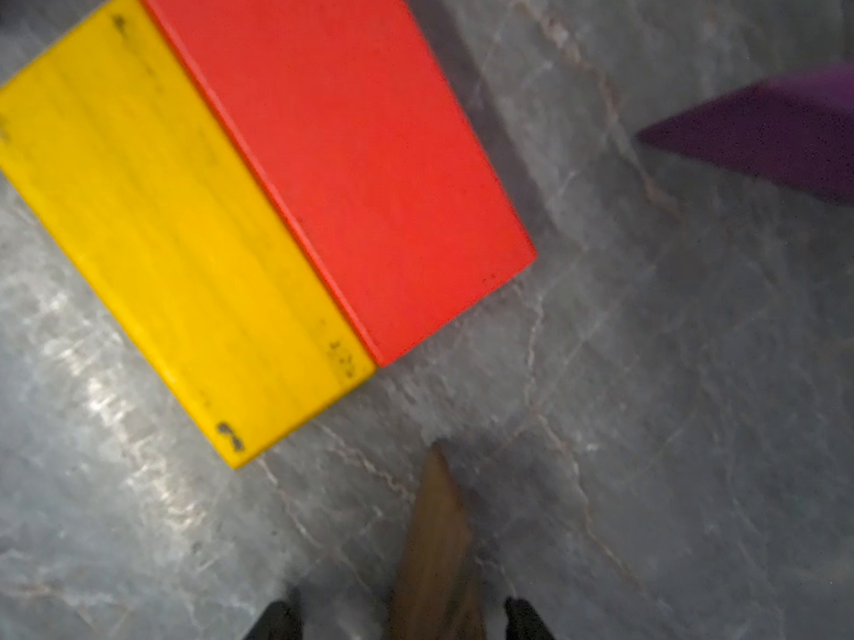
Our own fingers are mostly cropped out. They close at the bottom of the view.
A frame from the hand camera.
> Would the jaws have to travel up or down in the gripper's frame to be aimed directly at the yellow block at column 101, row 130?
Move up.
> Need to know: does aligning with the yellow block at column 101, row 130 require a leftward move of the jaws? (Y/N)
Y
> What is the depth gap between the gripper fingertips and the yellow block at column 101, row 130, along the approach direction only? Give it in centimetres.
Looks like 0.8 centimetres.
